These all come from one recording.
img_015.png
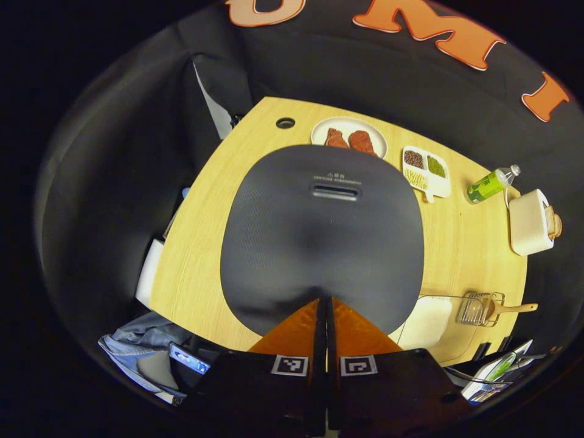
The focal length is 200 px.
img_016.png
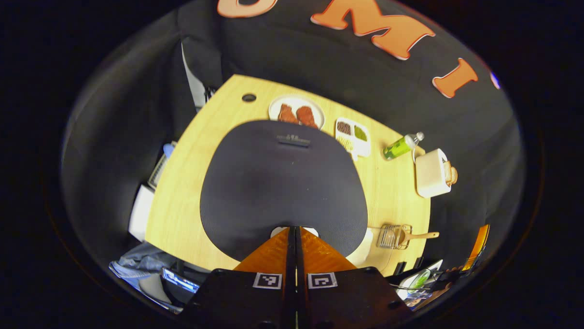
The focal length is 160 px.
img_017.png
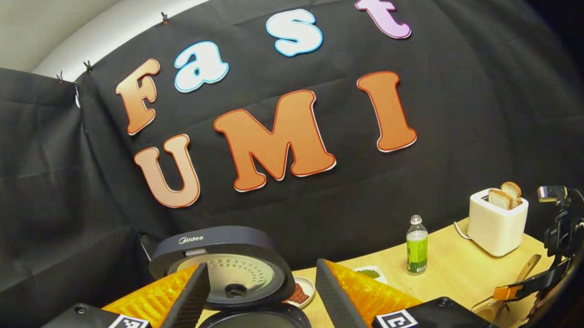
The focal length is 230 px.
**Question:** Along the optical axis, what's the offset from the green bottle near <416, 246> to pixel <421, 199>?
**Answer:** That's about 22.8 centimetres.

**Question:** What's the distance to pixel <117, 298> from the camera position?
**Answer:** Looks like 59.3 centimetres.

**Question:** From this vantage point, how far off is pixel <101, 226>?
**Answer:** It's roughly 71.5 centimetres from the lens.

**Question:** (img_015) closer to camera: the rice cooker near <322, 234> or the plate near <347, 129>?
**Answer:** The rice cooker, it seems.

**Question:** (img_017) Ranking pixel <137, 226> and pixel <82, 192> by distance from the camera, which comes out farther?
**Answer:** Pixel <137, 226> is deeper.

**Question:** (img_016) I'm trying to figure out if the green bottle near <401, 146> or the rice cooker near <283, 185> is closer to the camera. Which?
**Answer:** The rice cooker sits closer.

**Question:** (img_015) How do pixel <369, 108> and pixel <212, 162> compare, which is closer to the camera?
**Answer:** The nearer one is pixel <212, 162>.

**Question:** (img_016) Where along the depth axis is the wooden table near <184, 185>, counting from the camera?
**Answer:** Somewhere near 32.4 centimetres.

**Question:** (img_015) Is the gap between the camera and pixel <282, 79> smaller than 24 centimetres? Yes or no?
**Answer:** No

